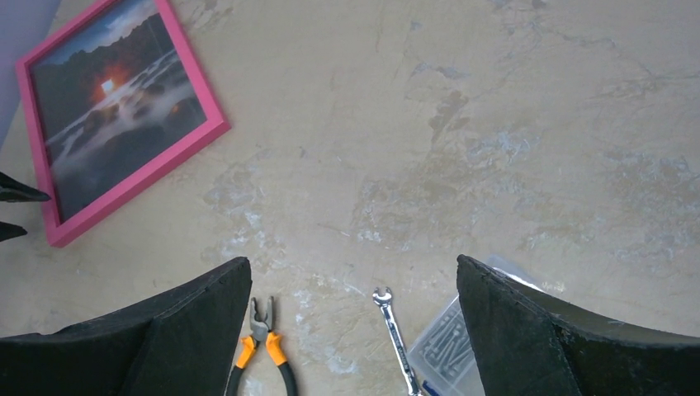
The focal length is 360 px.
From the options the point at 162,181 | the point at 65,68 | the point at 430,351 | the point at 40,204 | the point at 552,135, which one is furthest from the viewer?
the point at 65,68

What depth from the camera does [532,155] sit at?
397mm

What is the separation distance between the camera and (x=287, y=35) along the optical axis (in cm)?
54.5

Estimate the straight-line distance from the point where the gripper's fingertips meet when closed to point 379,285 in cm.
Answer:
26.6

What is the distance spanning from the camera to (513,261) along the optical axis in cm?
37.3

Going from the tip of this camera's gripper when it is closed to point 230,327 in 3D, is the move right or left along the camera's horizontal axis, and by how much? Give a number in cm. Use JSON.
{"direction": "left", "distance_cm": 4.2}

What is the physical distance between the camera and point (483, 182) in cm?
40.3

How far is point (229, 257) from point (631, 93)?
510 mm

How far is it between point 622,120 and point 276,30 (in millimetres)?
481

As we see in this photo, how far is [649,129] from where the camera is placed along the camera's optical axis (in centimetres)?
37.1

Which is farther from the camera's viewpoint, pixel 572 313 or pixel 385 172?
pixel 385 172

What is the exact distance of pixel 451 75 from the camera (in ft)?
1.480

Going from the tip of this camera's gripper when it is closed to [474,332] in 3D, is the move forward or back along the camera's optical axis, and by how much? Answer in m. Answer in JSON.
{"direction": "back", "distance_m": 0.025}

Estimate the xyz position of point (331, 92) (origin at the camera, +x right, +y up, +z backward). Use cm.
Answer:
(-3.5, 15.2, -49.4)

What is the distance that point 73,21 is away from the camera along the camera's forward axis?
2.250 feet

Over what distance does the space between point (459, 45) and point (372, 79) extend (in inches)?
4.68

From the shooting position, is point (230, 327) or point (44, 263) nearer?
point (230, 327)

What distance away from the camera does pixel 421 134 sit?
1.442 ft

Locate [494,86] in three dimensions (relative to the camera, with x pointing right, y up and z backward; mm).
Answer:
(167, 141, -431)

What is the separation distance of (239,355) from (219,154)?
27.5 centimetres

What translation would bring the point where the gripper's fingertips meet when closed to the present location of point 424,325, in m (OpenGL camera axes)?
(0.074, -0.104, -0.231)

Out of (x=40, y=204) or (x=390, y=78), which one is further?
(x=40, y=204)

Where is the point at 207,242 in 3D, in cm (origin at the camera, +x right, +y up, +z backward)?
(-20.1, -5.3, -48.2)

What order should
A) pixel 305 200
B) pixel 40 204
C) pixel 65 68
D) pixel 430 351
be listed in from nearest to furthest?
pixel 430 351 < pixel 305 200 < pixel 40 204 < pixel 65 68

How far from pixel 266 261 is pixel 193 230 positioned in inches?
4.92

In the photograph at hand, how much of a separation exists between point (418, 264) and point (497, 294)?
0.298 meters

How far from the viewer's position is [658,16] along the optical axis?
401 millimetres
